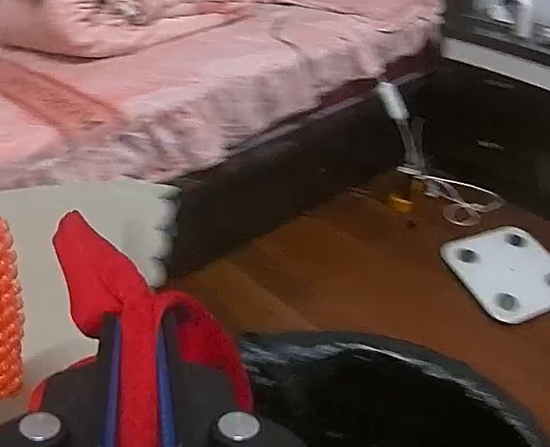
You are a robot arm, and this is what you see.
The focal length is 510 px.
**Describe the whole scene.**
This is a bedroom with a bed covered in pink, ruffled bedding and a brown floor. A white scale-like panel with dark round spots lies on the floor near a white cable. In the foreground, a gripper holds a piece of red fabric beside a black bin-like container, with a bumpy orange object at the left edge.

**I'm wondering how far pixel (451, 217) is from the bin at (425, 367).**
1.13 m

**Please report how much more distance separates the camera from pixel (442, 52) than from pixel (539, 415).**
0.56 m

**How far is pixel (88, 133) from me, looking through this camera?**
0.89 m

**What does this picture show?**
A gripper holds a red piece of cloth near a black, open container in a bedroom with a pink-covered bed.

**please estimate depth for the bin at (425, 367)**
0.32 m

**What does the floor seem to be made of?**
Brown wood or wood-look boards.

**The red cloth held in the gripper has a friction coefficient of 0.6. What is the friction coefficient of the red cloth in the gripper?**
The red cloth has a friction coefficient of 0.6.

